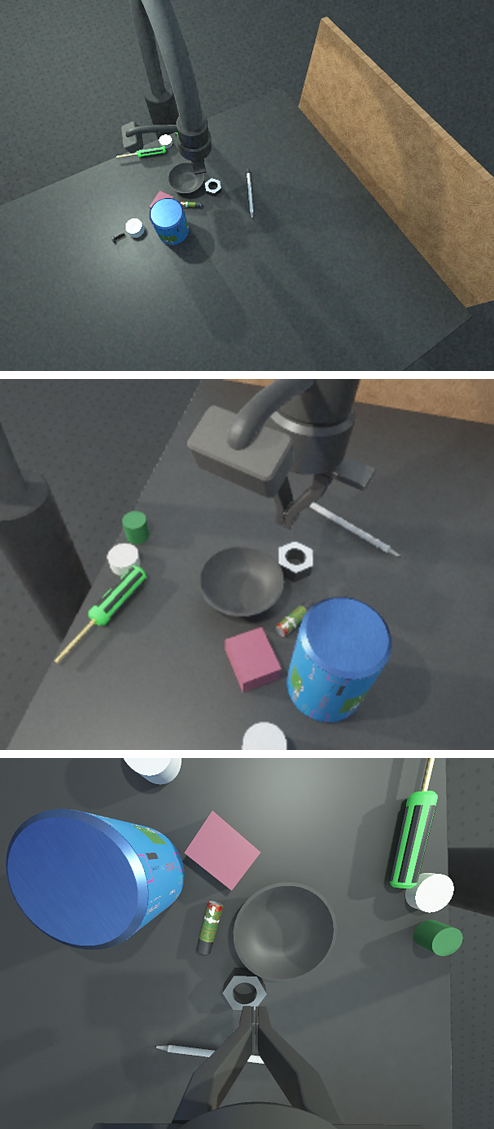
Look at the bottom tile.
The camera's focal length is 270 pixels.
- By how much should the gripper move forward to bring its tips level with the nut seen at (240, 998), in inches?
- Approximately 3.9 in.
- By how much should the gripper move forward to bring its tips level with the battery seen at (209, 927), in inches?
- Approximately 3.7 in.
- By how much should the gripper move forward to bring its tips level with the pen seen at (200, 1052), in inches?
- Approximately 3.9 in.
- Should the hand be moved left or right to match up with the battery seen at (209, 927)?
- I'm going with left.
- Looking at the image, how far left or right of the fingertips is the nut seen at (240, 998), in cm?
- 1.3 cm to the left to line up with the nut seen at (240, 998).
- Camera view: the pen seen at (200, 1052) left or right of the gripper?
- That's left.
